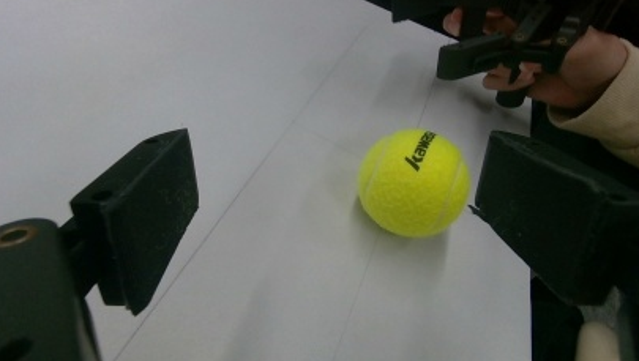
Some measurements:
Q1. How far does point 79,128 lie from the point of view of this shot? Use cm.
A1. 21.4 cm

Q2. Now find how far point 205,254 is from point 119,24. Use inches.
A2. 8.9 in

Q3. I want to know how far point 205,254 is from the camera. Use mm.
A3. 189 mm

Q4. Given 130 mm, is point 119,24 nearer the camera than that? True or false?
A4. false

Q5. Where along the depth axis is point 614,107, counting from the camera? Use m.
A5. 0.283 m

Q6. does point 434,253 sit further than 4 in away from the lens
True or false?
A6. true

